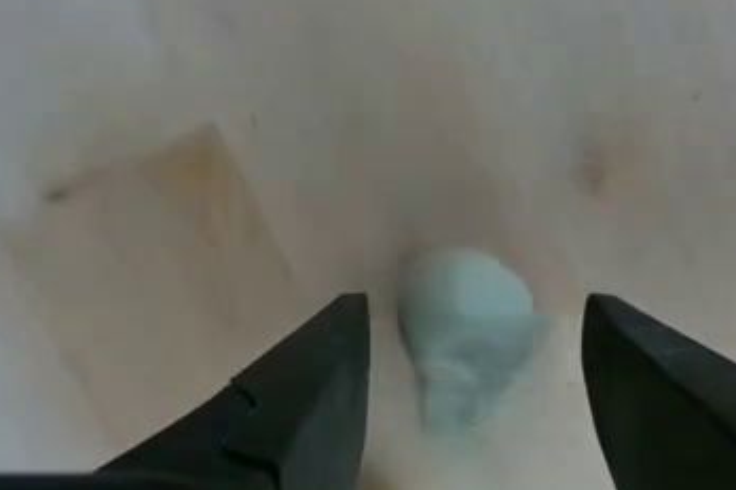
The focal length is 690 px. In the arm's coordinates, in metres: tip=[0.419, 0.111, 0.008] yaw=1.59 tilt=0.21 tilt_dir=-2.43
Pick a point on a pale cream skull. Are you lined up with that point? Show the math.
Pale cream skull: pixel (464, 338)
Going straight down, the gripper lands at: (493, 323)
Offset right in the picture ≈ -0.005 m
Offset up in the picture ≈ -0.003 m
Picture right, in the arm's axes = (cos(yaw), sin(yaw)) = (cos(1.59), sin(1.59)) = (-0.019, 1.000)
Picture up, in the arm's axes = (-sin(yaw), cos(yaw)) = (-1.000, -0.019)
Move = offset right × picture right + offset up × picture up = -0.005 × (-0.019, 1.000) + (-0.003) × (-1.000, -0.019) = (0.003, -0.005) m
Target = tip + move = (0.419, 0.111) + (0.003, -0.005) = (0.422, 0.106) m
Length of the move = √(0.003² + (-0.005)²) = 0.006 m
Lined up (within 0.02 m)? 0.006 < 0.02, so yes
